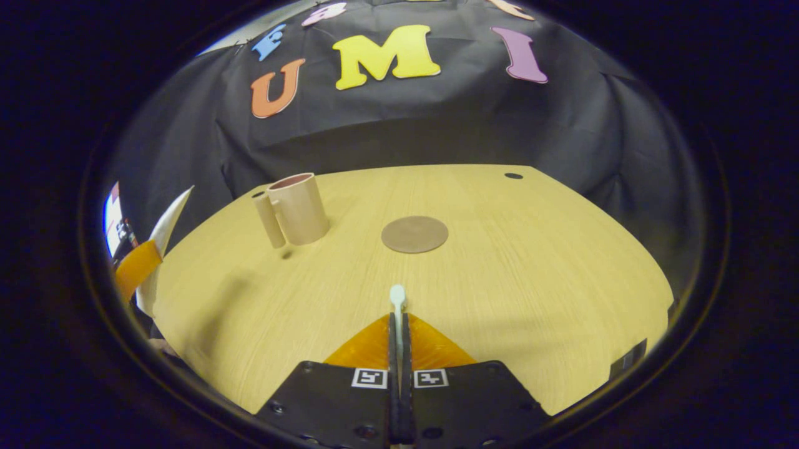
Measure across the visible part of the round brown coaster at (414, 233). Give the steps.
Real size ≈ 9.6 cm
Edges: (381, 234), (448, 234)
Size in the image = 448 - 381 = 67 px
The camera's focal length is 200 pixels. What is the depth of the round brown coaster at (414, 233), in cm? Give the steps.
Distance from the camera = focal length * real size / size in the image = 200 * 9.6 / 67 = 28.7 cm
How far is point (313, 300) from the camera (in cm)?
18.5
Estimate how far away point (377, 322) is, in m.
0.130
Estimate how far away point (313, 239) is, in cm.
28.0
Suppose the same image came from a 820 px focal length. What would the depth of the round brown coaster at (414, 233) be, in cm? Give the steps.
Distance from the camera = focal length * real size / size in the image = 820 * 9.6 / 67 = 117.5 cm
